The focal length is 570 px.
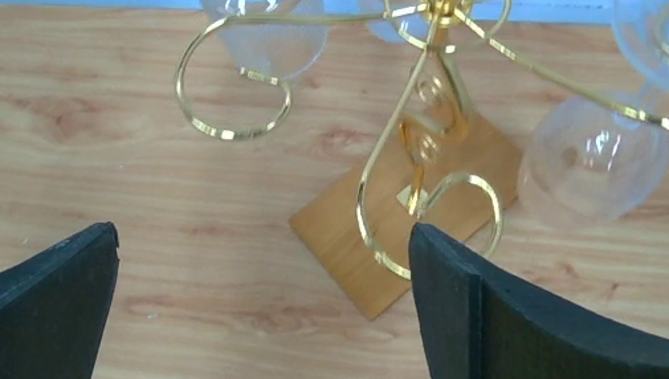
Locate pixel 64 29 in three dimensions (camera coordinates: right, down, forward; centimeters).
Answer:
(-32.6, -19.2, 65.1)

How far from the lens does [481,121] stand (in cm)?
56.7

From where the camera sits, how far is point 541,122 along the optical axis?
574mm

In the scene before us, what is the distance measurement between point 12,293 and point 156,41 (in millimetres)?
598

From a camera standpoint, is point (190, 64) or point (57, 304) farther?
point (190, 64)

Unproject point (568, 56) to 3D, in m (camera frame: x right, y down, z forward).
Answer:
(0.241, -0.138, 0.605)

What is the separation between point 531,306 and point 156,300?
504mm

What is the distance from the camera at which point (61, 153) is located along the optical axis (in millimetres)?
599

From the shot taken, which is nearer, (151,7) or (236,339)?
(236,339)

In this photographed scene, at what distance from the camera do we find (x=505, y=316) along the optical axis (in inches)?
3.53

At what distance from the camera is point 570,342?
0.075 m

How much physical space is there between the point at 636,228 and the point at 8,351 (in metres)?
0.565

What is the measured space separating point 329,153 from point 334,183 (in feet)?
0.136

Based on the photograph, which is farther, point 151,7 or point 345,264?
point 151,7

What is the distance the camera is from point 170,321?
21.22 inches

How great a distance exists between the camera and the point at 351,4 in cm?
64.9

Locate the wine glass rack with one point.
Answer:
[443, 4]

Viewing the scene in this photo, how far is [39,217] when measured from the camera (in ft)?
1.894
